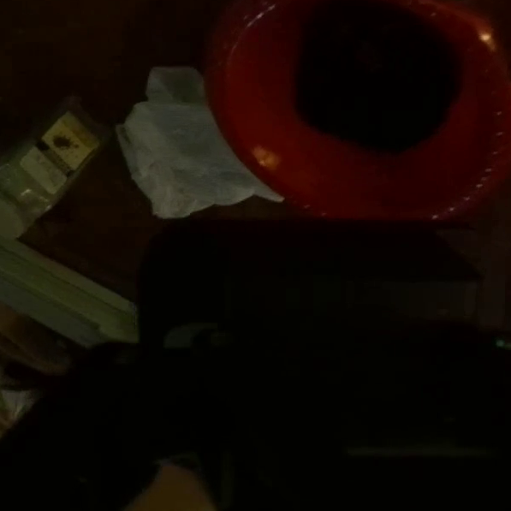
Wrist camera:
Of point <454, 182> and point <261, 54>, point <454, 182> is higher.
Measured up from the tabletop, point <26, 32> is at 0.0 centimeters.
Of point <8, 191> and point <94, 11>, point <94, 11> is lower.
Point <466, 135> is 3.4 centimeters above the tabletop.
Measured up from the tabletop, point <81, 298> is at 2.8 centimeters.
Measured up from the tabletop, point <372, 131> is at 1.6 centimeters.
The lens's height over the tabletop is 28.2 centimeters.
